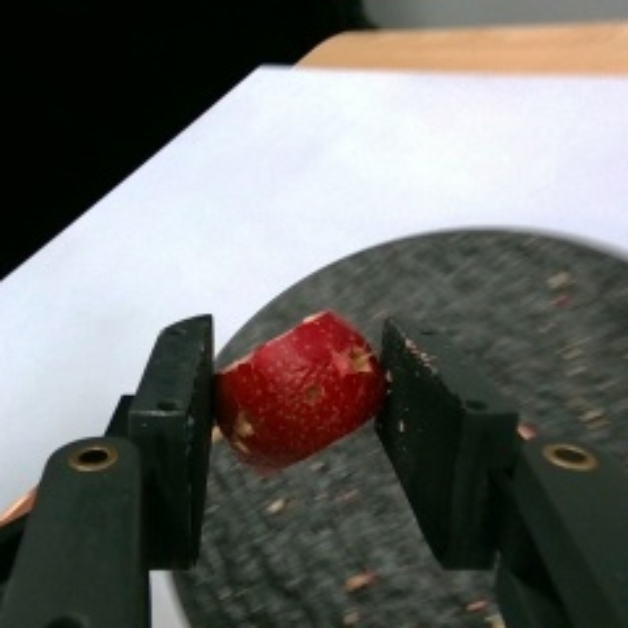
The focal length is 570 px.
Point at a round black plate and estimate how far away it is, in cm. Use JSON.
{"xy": [621, 370], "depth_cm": 19.3}
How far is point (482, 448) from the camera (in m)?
0.07
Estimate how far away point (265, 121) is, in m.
0.49
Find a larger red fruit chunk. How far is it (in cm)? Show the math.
Pixel: (302, 391)
Edge pixels: (227, 435), (370, 349)
Span in pixels = √((370 - 227)² + (435 - 349)²) = 167 px
Physical span ≈ 2.9 cm
Distance = focal length · physical span / span in pixels = 570 · 2.9 / 167 = 9.9 cm
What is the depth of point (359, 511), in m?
0.21
